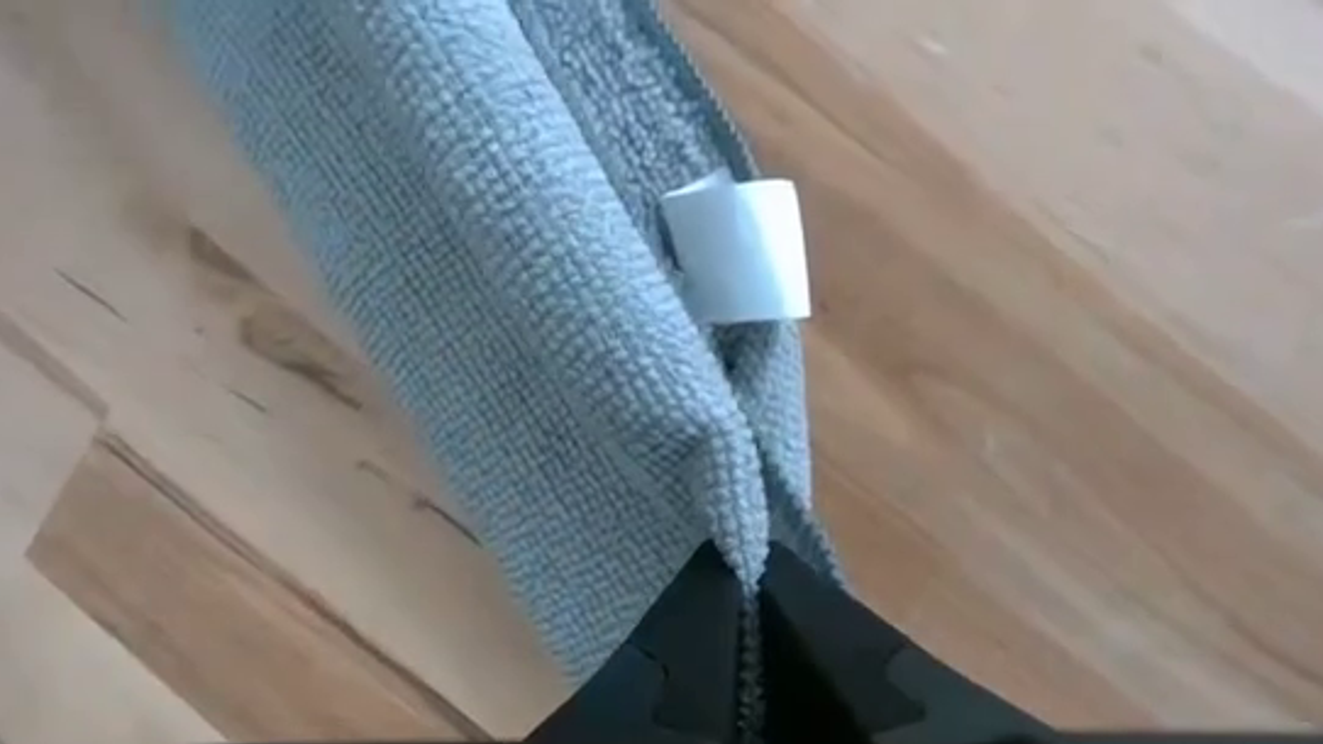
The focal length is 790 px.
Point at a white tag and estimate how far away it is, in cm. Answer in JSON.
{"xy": [738, 250], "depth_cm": 13.0}
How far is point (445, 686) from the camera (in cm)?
16.0
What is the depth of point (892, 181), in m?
0.133
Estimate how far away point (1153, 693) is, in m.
0.134
